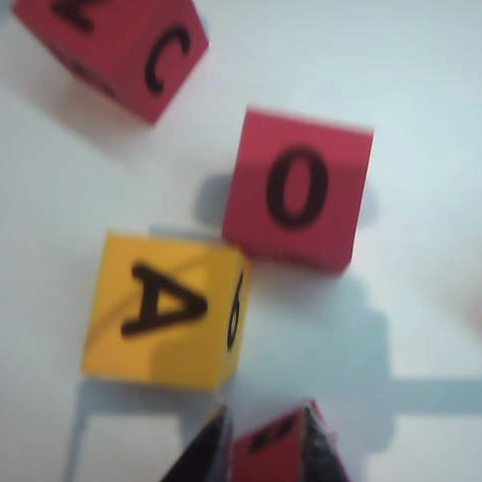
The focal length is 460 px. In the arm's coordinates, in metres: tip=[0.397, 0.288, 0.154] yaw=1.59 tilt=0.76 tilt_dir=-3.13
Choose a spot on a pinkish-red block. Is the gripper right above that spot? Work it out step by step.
Pinkish-red block: pixel (299, 171)
Going straight down, the gripper lands at: (288, 373)
Gap right in the image: about 0.004 m
Gap up in the image: about 0.079 m
Image right, in the arm's axes = (cos(yaw), sin(yaw)) = (cos(1.59), sin(1.59)) = (-0.019, 1.000)
Image up, in the arm's axes = (-sin(yaw), cos(yaw)) = (-1.000, -0.019)
Move = gap right * image right + gap up * image up = 0.004 * (-0.019, 1.000) + 0.079 * (-1.000, -0.019) = (-0.079, 0.002) m
Goal = tip + move = (0.397, 0.288) + (-0.079, 0.002) = (0.318, 0.290) m
Distance to move = sqrt((-0.079)^2 + 0.002^2) = 0.079 m
Lined up (within 0.02 m)? 0.079 >= 0.02, so no
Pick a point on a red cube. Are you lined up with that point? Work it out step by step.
Red cube: pixel (291, 449)
Going straight down, the gripper lands at: (288, 373)
Gap right in the image: about 0.004 m
Gap up in the image: about -0.021 m
Image right, in the arm's axes = (cos(yaw), sin(yaw)) = (cos(1.59), sin(1.59)) = (-0.019, 1.000)
Image up, in the arm's axes = (-sin(yaw), cos(yaw)) = (-1.000, -0.019)
Move = gap right * image right + gap up * image up = 0.004 * (-0.019, 1.000) + (-0.021) * (-1.000, -0.019) = (0.021, 0.004) m
Goal = tip + move = (0.397, 0.288) + (0.021, 0.004) = (0.418, 0.292) m
Distance to move = sqrt(0.021^2 + 0.004^2) = 0.021 m
Lined up (within 0.02 m)? 0.021 >= 0.02, so no
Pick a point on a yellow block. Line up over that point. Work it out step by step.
Yellow block: pixel (184, 343)
Going straight down, the gripper lands at: (288, 373)
Gap right in the image: about -0.037 m
Gap up in the image: about 0.014 m
Image right, in the arm's axes = (cos(yaw), sin(yaw)) = (cos(1.59), sin(1.59)) = (-0.019, 1.000)
Image up, in the arm's axes = (-sin(yaw), cos(yaw)) = (-1.000, -0.019)
Move = gap right * image right + gap up * image up = -0.037 * (-0.019, 1.000) + 0.014 * (-1.000, -0.019) = (-0.013, -0.037) m
Goal = tip + move = (0.397, 0.288) + (-0.013, -0.037) = (0.384, 0.251) m
Distance to move = sqrt((-0.013)^2 + (-0.037)^2) = 0.039 m
Already lined up (within 0.02 m)? 0.039 >= 0.02, so no
